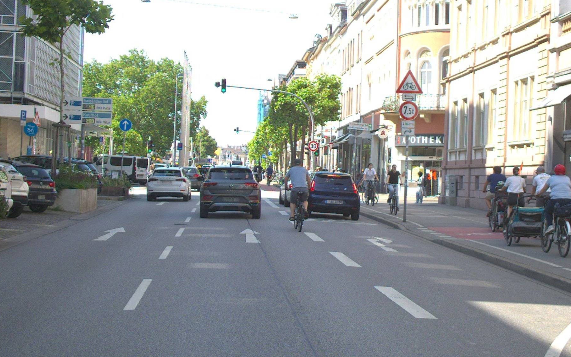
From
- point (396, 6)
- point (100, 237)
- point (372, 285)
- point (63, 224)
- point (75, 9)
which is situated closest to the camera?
point (372, 285)

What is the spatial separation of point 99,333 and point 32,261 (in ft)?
23.4

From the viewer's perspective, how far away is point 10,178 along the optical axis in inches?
967

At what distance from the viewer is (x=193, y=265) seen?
16.6m

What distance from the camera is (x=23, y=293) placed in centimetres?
1283

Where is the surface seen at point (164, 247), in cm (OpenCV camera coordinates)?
(-221, 126, 1987)

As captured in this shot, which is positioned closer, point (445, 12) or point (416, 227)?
point (416, 227)

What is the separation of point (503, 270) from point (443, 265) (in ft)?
3.36

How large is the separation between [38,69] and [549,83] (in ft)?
137

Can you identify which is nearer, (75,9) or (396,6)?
(75,9)

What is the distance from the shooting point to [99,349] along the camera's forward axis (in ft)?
29.7

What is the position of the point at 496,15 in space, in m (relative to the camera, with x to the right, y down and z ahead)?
(8.69, -6.68, 44.87)

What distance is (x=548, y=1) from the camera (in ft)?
120

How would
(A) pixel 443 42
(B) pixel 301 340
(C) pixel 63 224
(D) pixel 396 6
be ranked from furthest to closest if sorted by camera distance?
(D) pixel 396 6 → (A) pixel 443 42 → (C) pixel 63 224 → (B) pixel 301 340

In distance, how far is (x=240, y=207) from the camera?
30.8 meters

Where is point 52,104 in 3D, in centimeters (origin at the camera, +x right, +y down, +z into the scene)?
(-1413, -446, 6600)

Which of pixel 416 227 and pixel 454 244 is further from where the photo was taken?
pixel 416 227

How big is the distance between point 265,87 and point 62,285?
52.6m

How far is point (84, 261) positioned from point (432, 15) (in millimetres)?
49827

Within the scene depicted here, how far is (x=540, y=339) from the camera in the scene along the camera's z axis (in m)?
10.6

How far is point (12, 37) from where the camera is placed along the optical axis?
68.7 meters

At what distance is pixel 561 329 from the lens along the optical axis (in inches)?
451

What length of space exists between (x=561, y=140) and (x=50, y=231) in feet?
56.1
